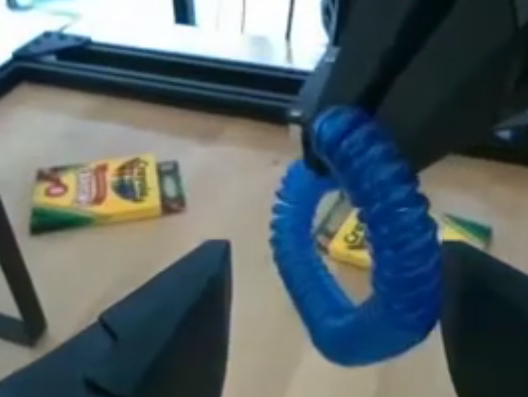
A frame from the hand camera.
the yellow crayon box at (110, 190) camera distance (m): 0.506
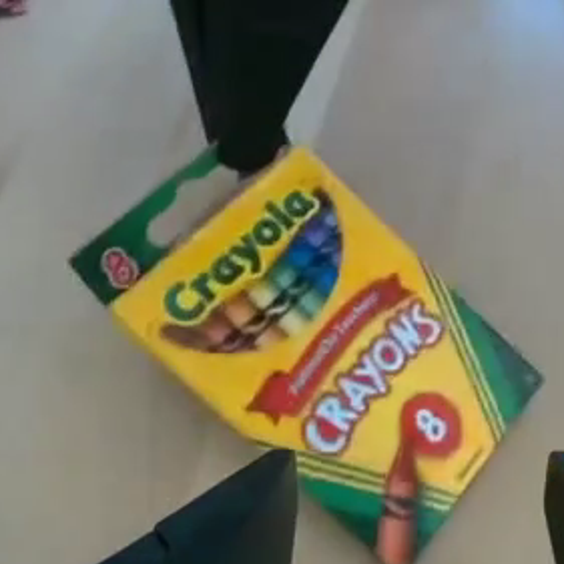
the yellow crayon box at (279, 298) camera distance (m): 0.168
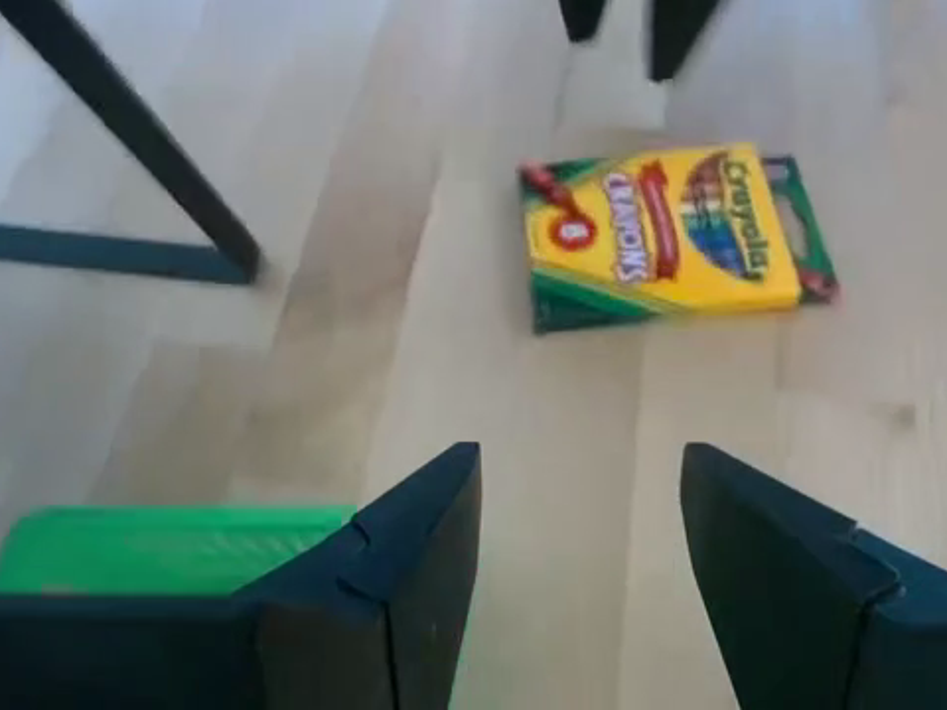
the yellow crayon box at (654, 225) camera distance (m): 0.244
